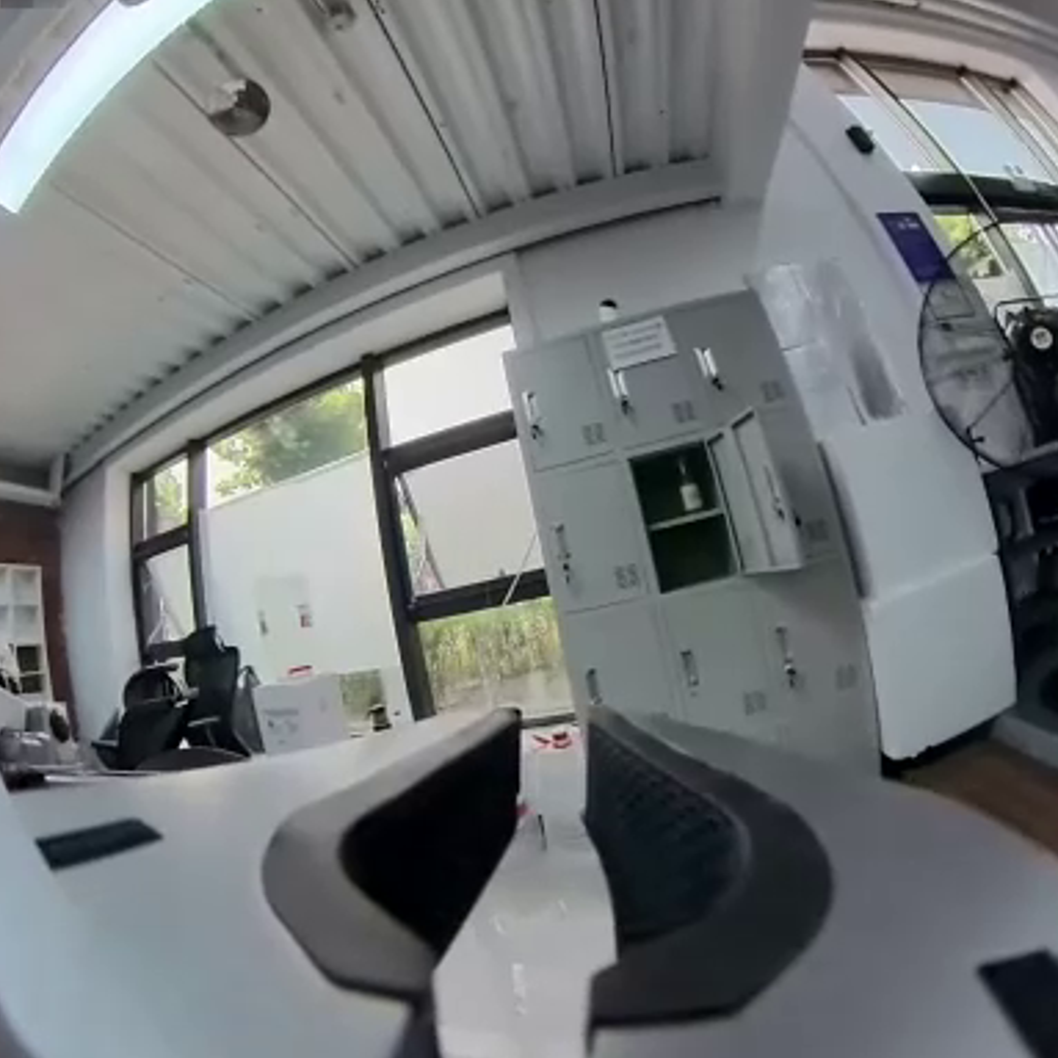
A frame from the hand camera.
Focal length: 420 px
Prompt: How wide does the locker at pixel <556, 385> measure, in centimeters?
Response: Looks like 30 centimeters.

